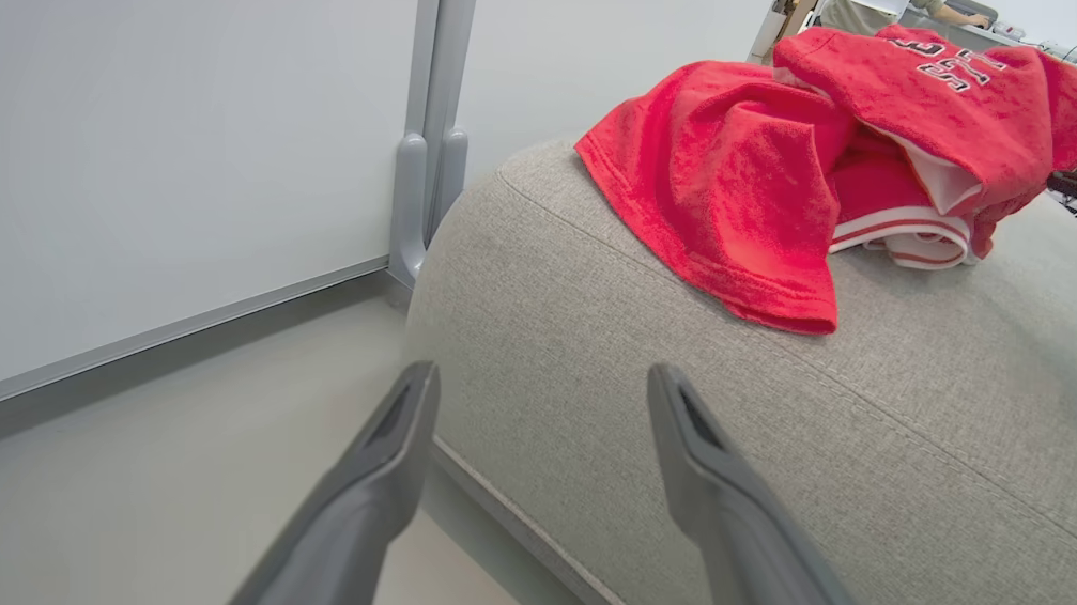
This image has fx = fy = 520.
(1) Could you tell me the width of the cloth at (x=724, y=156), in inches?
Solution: I'd put it at 5.9 inches.
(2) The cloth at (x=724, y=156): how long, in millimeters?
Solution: It's about 232 millimeters long.
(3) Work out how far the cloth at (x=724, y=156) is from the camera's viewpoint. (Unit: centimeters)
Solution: Roughly 27.7 centimeters.
